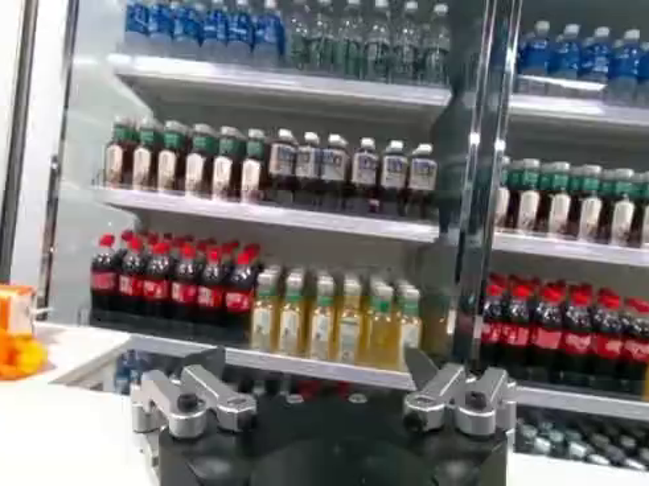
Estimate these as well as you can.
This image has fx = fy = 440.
spatial distance the point at <237, 272> to the point at <95, 87> (millimeters):
611
the point at <489, 192> distance to camera (millimeters):
981
measured depth of the point at <110, 428> (millimeters):
461
the point at <95, 87> depth estimate (millimeters):
1096
the point at <4, 159> camera depth (millimeters):
1779
depth reading for the point at <247, 164> (millimeters):
1100
d(the point at <489, 192>, the point at <4, 159>) (millimeters):
1933
the point at <594, 118> observed depth (millimeters):
1146
